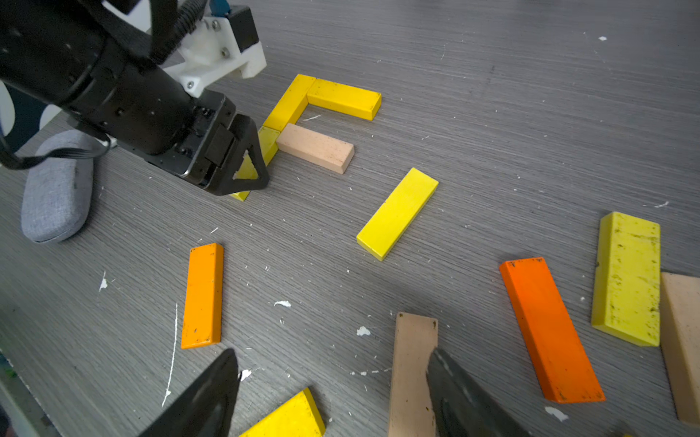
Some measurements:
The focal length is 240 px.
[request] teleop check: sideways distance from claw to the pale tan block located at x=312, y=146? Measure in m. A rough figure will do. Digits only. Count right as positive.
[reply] -0.03
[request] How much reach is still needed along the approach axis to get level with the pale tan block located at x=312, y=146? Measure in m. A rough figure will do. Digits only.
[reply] 0.22
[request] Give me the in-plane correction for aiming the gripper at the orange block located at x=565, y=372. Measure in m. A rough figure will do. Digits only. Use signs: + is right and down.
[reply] [+0.15, +0.07]
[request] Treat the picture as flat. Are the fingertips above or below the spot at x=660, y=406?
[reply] above
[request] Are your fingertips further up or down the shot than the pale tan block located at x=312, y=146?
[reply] down
